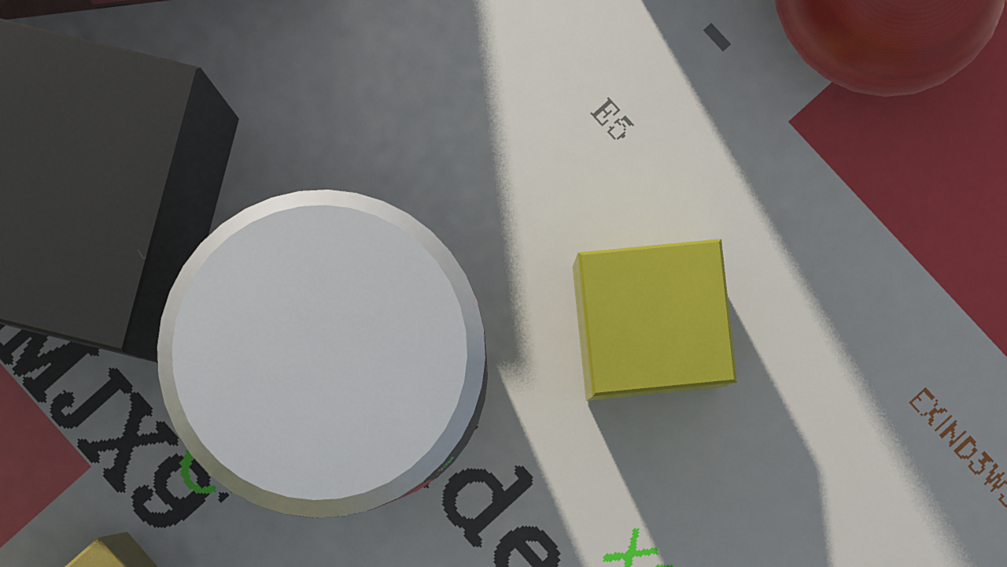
Point (685,375) lies at roughly 484 millimetres from the camera.
Measured from the camera, point (473,275) is 525 millimetres away.
distance from the can at (322,354) to the cube at (654,320) is roughly 108 millimetres
The real-world distance between point (685,375) and point (473,275) is approximately 74 millimetres.
The camera is separated from the can at (322,354) by 413 millimetres.
Point (787,50) is farther from the camera than point (106,230) by 77 millimetres.
The direct distance between point (234,402) and point (142,304) works out to 61 millimetres.
From where the picture was taken, the cube at (654,320) is about 486 millimetres away.
